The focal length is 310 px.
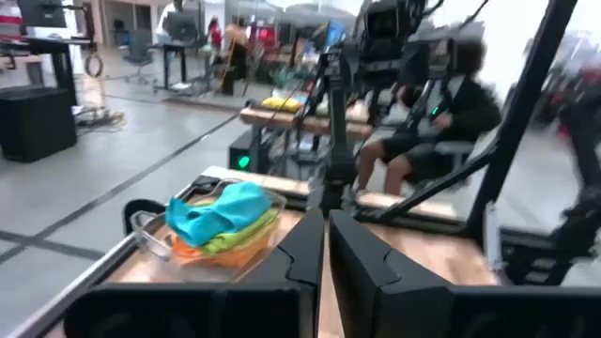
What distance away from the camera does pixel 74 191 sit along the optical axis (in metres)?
2.502

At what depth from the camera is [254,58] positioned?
529.7 cm

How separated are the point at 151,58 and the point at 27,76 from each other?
2.680 meters

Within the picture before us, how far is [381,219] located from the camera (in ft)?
2.580

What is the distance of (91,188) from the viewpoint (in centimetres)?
256.5

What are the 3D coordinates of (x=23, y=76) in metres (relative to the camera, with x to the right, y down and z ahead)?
(-2.945, -1.010, 3.185)

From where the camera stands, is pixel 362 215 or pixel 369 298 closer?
pixel 369 298

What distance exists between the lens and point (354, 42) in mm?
525

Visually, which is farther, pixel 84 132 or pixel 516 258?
pixel 84 132

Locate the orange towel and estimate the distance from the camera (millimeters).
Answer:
[188, 251], 542 millimeters

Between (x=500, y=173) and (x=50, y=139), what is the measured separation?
3.747m

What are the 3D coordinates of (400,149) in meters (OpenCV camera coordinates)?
(0.621, -0.141, 1.926)

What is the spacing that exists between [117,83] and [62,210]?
4181mm

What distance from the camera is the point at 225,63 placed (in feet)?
18.056

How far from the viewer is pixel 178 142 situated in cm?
382.3

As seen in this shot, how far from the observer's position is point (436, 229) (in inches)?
30.29

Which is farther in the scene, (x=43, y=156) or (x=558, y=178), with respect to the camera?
(x=558, y=178)

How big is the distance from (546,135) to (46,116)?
7122 mm
